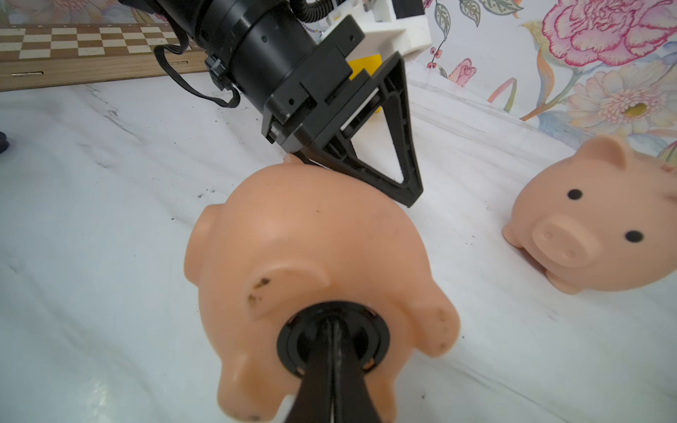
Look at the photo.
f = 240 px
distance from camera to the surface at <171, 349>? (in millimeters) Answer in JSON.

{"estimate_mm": 142}

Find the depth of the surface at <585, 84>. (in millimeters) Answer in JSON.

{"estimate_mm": 392}

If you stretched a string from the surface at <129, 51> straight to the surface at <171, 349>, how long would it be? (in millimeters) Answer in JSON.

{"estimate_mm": 367}

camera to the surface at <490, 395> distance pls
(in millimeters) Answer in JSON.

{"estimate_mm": 151}

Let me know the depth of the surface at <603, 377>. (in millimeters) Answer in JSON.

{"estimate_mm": 169}

